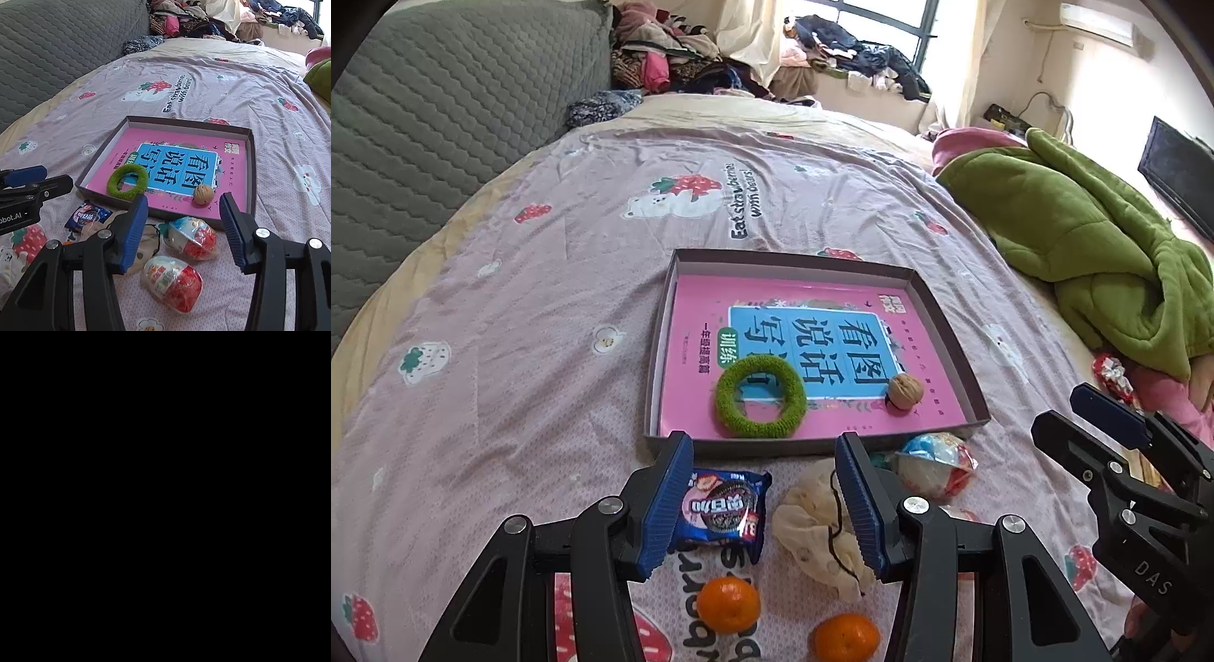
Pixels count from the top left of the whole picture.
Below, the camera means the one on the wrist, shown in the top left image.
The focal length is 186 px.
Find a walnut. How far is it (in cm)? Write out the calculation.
Location: (204, 194)
Edge pixels: (196, 205), (210, 185)
Size in pixels = √((210 - 196)² + (205 - 185)²) = 24 px
Real size ≈ 3.6 cm
Distance = focal length · real size / size in pixels = 186 · 3.6 / 24 = 27.9 cm
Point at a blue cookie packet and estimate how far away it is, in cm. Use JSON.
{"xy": [87, 215], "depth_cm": 24.7}
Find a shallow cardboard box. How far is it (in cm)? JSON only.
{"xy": [252, 168], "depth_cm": 31.7}
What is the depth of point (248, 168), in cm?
33.1
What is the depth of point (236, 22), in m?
1.866
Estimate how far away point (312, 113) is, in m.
0.462
